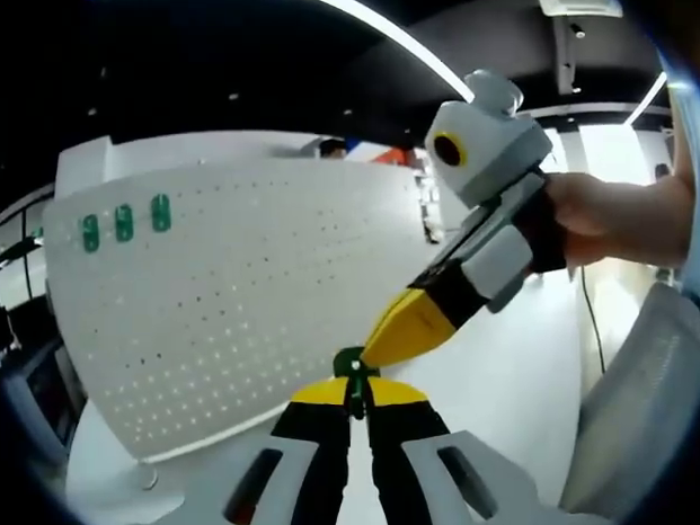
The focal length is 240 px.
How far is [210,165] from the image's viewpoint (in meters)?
0.253

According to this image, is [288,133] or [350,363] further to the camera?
[288,133]

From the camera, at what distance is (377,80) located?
229.8 cm

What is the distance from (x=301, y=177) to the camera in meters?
0.346

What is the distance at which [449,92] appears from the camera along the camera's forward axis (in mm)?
2768

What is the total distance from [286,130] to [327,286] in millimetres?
3094

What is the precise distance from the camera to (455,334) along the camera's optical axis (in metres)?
0.448

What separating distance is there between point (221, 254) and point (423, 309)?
0.257m

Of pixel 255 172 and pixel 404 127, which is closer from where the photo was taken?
pixel 255 172

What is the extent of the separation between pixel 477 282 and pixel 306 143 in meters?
3.424

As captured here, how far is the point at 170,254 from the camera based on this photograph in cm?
22.5

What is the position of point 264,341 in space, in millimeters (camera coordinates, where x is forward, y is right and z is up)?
(303, -119, -109)

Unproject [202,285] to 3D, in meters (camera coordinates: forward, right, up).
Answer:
(0.251, -0.180, -0.028)

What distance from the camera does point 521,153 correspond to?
9.5cm

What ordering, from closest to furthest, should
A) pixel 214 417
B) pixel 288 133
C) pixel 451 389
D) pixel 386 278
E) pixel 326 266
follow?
pixel 214 417 → pixel 451 389 → pixel 326 266 → pixel 386 278 → pixel 288 133

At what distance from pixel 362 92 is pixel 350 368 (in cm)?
323.2

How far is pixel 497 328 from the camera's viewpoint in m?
0.419
